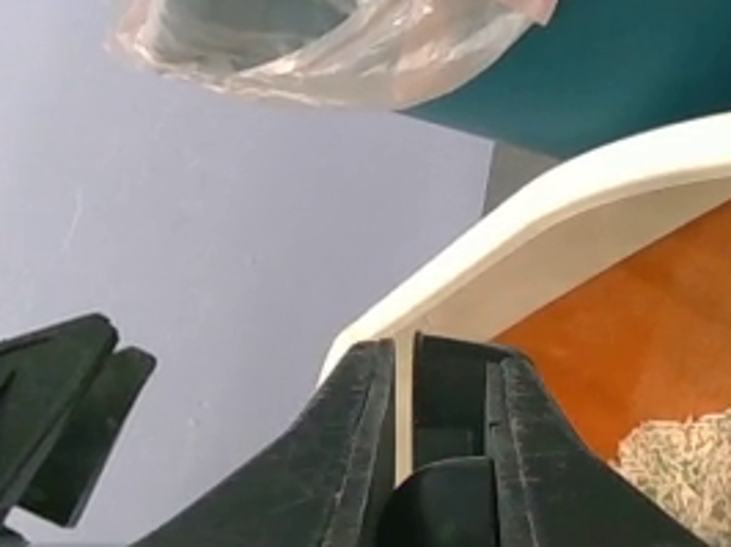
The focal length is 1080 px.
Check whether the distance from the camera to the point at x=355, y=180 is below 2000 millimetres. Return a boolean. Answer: true
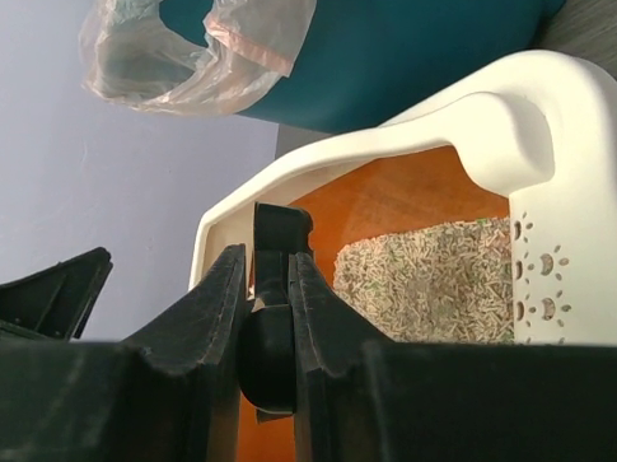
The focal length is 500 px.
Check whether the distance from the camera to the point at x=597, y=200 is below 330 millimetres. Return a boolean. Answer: true
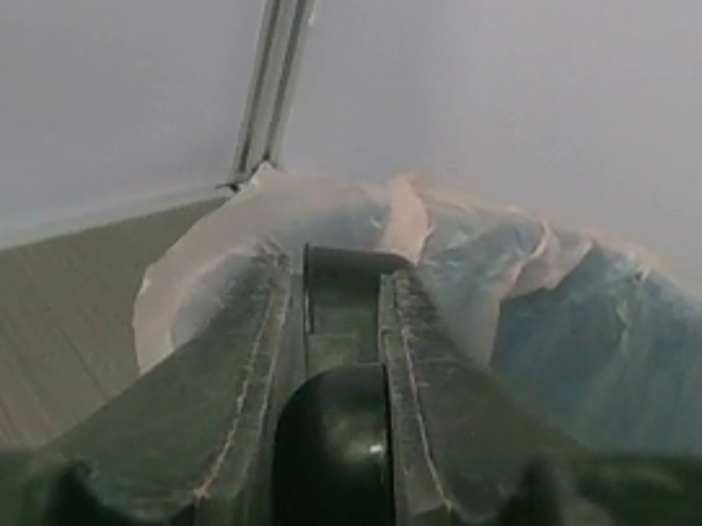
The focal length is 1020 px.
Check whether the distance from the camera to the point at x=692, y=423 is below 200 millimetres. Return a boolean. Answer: false
